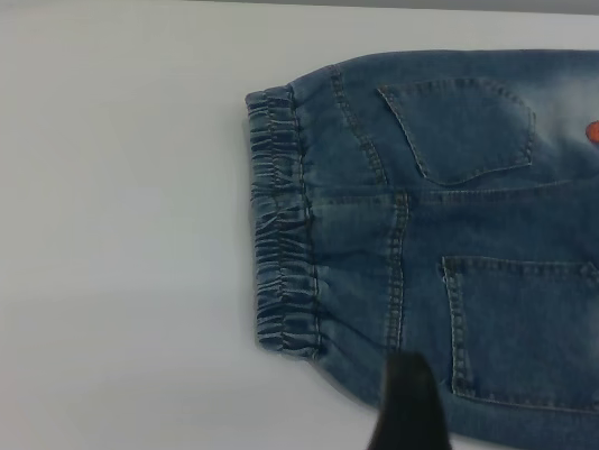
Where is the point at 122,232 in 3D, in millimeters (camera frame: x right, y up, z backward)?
(-140, -6, -548)

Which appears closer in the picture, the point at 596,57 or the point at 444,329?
the point at 444,329

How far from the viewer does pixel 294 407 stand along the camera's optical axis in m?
0.471

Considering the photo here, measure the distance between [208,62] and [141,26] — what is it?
8.3cm

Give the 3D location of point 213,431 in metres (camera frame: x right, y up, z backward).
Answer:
(-0.057, -0.138, -0.457)

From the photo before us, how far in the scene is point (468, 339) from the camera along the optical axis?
0.470m

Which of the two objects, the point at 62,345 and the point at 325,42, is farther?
the point at 325,42

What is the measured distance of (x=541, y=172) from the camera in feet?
1.851

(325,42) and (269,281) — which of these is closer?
(269,281)

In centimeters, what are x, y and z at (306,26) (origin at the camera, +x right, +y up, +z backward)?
(0.8, 20.6, -72.4)

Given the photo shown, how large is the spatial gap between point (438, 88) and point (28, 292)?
1.248 ft

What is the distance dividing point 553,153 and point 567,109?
0.058 metres

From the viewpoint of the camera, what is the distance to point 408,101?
1.988 feet

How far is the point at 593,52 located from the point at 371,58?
0.710 feet

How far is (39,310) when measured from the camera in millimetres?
501

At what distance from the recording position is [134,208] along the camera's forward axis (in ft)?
1.849

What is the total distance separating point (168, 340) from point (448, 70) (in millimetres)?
355

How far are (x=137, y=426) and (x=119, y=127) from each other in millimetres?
278

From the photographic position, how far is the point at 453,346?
1.534ft

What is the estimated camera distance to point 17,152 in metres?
0.590

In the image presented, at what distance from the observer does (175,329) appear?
50.1cm
